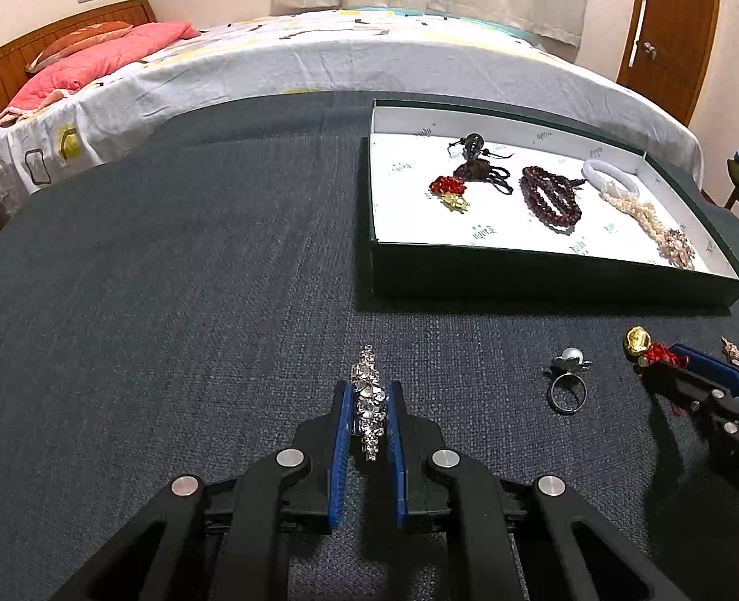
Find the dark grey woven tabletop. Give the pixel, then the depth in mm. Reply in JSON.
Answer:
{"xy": [148, 311], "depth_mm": 159}

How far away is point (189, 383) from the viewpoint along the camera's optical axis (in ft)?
0.441

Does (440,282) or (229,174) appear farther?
(229,174)

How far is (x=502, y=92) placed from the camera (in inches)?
17.03

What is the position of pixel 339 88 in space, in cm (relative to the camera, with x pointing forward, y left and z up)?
(44.8, 4.5, 32.3)

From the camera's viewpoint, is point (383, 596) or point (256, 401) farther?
point (256, 401)

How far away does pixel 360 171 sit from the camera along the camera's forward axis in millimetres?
248

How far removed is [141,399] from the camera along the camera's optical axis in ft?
0.417

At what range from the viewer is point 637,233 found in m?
0.219

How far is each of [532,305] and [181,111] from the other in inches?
23.60

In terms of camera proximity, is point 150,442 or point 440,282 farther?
point 440,282

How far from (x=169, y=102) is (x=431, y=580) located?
684 millimetres

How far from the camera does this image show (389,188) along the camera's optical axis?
22.9cm

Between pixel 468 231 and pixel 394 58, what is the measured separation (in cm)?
39.2

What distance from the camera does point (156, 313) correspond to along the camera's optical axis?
15.8 cm

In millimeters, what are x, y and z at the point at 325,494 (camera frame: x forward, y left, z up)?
(67, 10, -43)

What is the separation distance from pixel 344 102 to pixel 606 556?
1.543 ft

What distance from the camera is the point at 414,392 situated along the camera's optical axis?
137 millimetres
